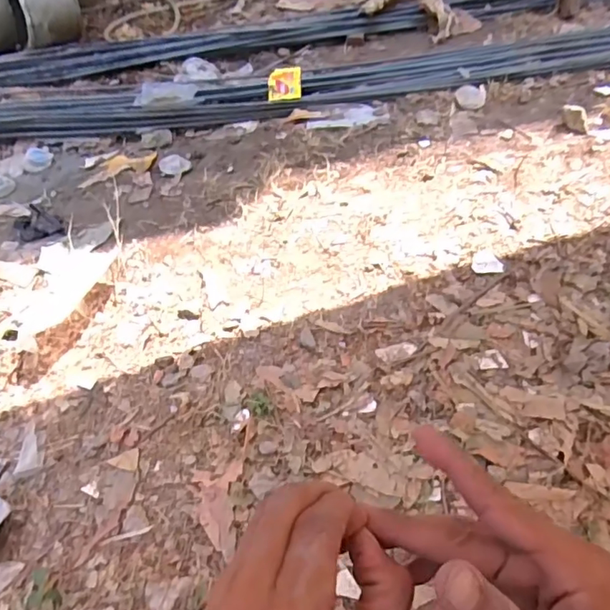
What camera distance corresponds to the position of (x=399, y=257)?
3.822 ft

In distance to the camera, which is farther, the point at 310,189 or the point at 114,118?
the point at 114,118

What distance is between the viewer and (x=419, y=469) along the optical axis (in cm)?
84.9

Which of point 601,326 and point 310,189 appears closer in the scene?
point 601,326

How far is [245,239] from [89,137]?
71.6cm

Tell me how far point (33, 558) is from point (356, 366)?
605 millimetres

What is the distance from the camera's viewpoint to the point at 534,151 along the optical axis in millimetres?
1362

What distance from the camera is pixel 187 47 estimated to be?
1.834m

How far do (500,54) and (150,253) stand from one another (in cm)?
126.9

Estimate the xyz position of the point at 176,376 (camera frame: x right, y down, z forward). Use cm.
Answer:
(-24.4, 13.5, 100.0)

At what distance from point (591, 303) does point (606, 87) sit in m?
0.818

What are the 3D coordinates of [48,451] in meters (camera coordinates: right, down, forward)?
(-0.442, 0.252, 0.907)

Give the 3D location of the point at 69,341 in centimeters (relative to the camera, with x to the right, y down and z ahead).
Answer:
(-48.2, 7.4, 107.7)

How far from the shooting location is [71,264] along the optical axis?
3.946 feet

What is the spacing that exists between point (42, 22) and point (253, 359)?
5.008ft

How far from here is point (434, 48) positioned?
1750 millimetres

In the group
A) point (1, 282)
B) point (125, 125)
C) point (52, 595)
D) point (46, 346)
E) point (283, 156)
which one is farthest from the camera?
point (125, 125)

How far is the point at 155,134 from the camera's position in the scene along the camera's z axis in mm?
1541

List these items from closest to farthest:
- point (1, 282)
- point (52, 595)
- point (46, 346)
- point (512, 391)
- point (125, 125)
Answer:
point (52, 595)
point (512, 391)
point (46, 346)
point (1, 282)
point (125, 125)

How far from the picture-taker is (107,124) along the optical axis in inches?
61.96

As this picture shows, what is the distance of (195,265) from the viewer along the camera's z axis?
1.189m

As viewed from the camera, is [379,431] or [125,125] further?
[125,125]

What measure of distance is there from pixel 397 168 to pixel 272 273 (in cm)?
45.7
